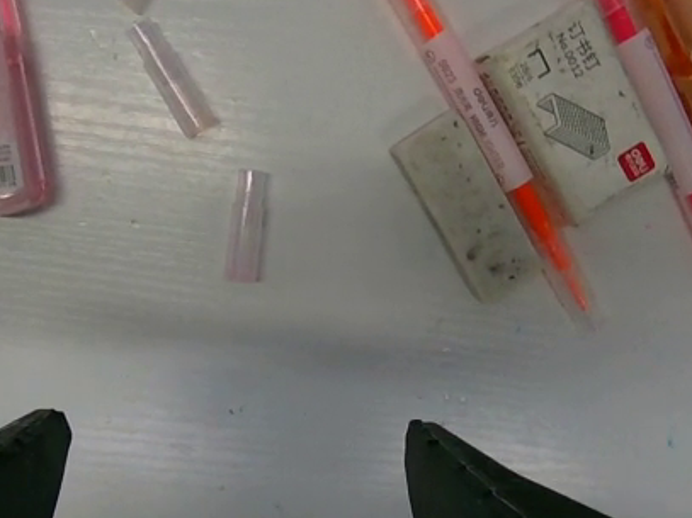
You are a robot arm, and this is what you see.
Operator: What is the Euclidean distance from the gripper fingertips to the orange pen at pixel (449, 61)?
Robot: Approx. 12.0 cm.
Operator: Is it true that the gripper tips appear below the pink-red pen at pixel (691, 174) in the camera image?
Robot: Yes.
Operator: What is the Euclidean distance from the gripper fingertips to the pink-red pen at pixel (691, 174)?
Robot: Approx. 15.4 cm.
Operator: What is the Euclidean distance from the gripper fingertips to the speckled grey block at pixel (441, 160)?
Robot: Approx. 9.9 cm.
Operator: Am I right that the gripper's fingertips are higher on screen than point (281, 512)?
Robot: Yes.
